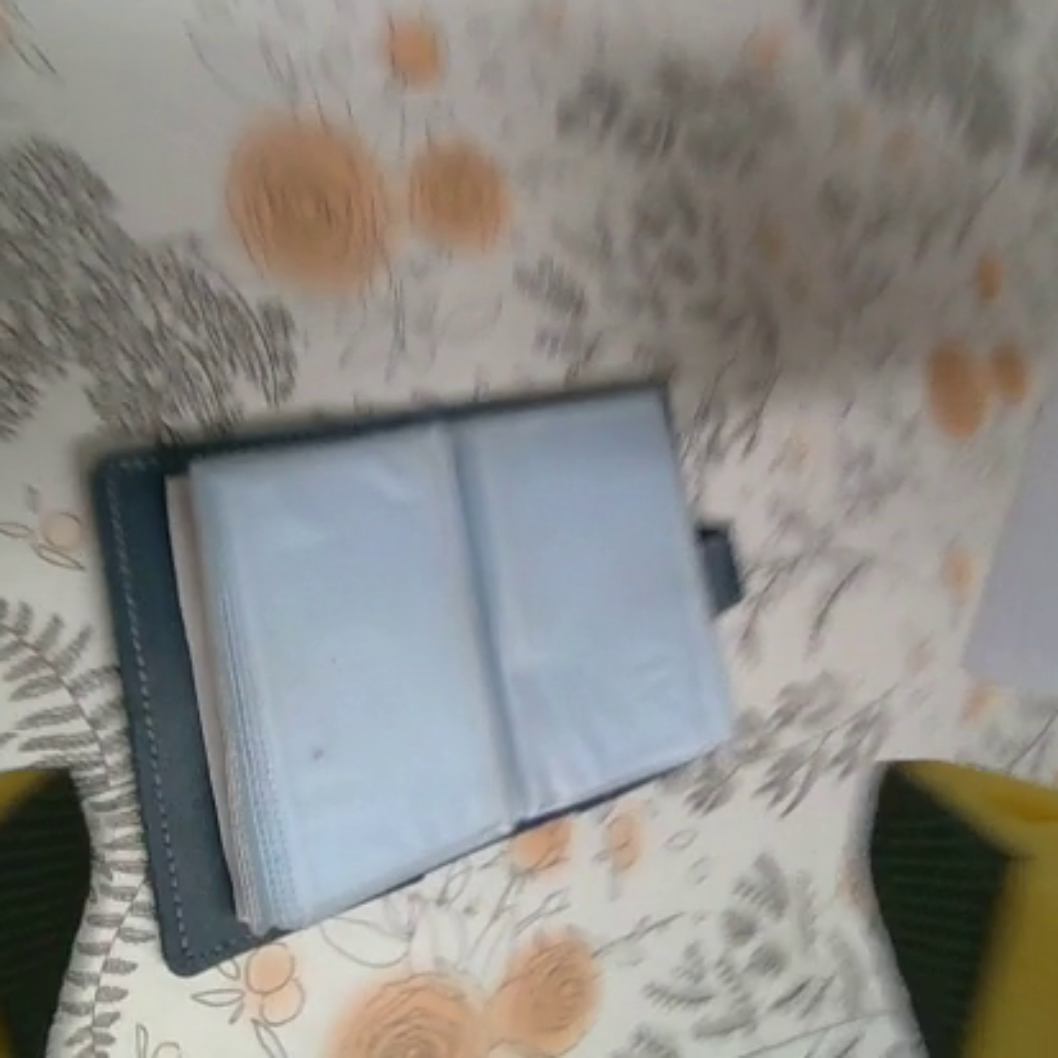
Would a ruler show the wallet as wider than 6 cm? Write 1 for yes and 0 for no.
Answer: 1
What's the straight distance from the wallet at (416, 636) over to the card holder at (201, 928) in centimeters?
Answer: approx. 7.2 cm
